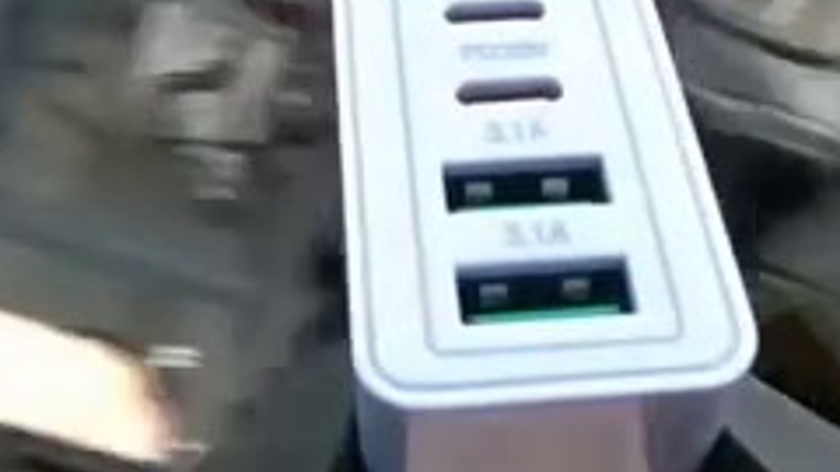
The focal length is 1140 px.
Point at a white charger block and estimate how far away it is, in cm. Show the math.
Pixel: (530, 288)
Opposite edges: (350, 313), (741, 286)
Size in pixels = sqrt((741 - 350)**2 + (313 - 286)**2) = 392 px
Physical size ~ 2.9 cm
Distance from the camera = focal length * physical size / size in pixels = 1140 * 2.9 / 392 = 8.4 cm
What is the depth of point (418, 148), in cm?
8.8
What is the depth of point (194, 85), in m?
2.75
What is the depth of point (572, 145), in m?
0.09
